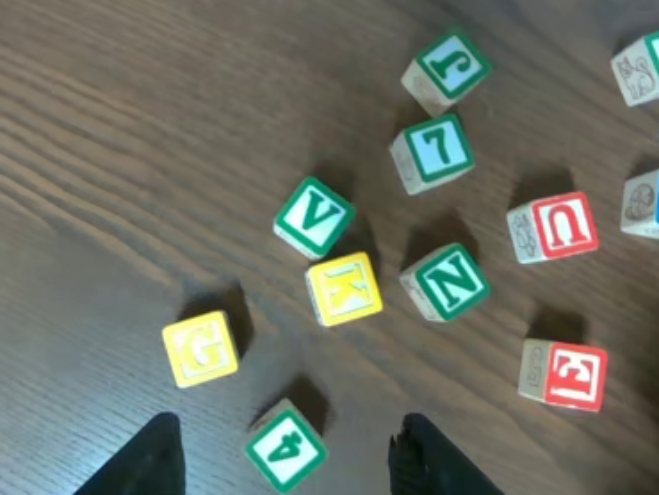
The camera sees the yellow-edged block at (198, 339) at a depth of 0.28m.
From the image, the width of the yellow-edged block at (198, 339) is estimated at 0.03m.
